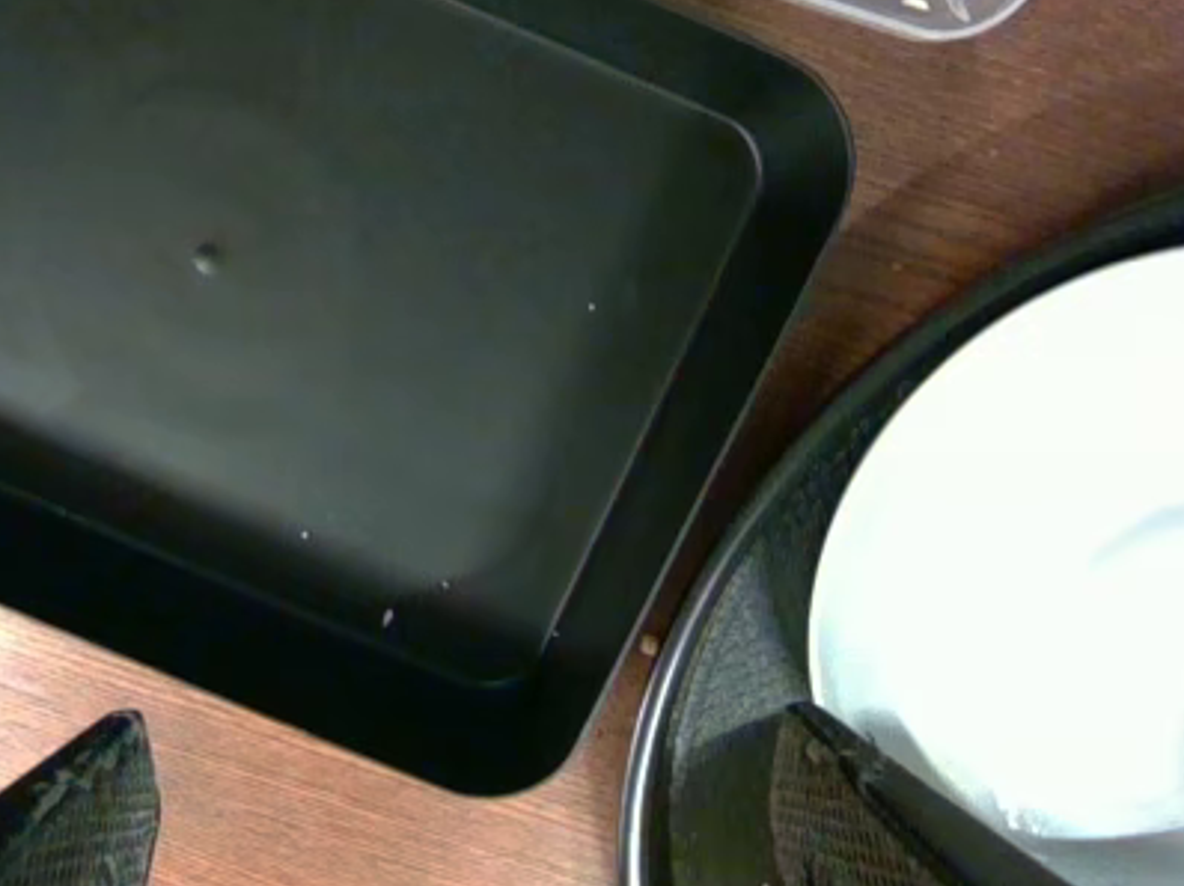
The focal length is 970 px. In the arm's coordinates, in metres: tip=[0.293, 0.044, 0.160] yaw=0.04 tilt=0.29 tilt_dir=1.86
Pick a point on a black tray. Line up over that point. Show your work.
Black tray: at (188, 242)
Going straight down, the gripper lands at: (514, 433)
Offset right in the picture ≈ -0.086 m
Offset up in the picture ≈ 0.049 m
Picture right, in the arm's axes = (cos(yaw), sin(yaw)) = (cos(0.04), sin(0.04)) = (0.999, 0.040)
Picture up, in the arm's axes = (-sin(yaw), cos(yaw)) = (-0.040, 0.999)
Move = offset right × picture right + offset up × picture up = -0.086 × (0.999, 0.040) + 0.049 × (-0.040, 0.999) = (-0.088, 0.046) m
New position = tip + move = (0.293, 0.044) + (-0.088, 0.046) = (0.205, 0.090) m
Distance to move = √((-0.088)² + 0.046²) = 0.099 m
Already lined up (within 0.02 m)? 0.099 ≥ 0.02, so no
